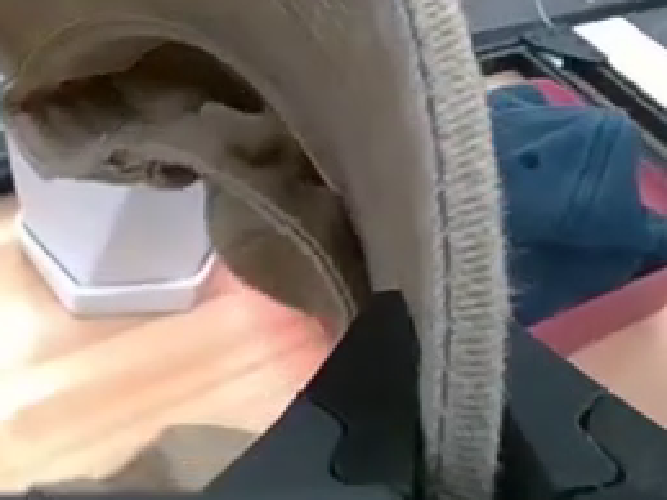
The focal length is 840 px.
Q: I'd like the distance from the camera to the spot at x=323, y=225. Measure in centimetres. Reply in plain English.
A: The camera is 15.3 cm from the spot at x=323, y=225.
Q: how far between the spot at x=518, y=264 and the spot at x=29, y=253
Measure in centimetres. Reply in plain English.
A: Somewhere around 28.8 cm.
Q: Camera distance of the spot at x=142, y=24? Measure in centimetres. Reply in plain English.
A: About 16.1 cm.
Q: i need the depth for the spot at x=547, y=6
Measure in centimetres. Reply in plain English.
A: About 277.1 cm from the camera.
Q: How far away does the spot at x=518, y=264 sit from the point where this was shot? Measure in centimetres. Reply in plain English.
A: Close to 47.4 cm.
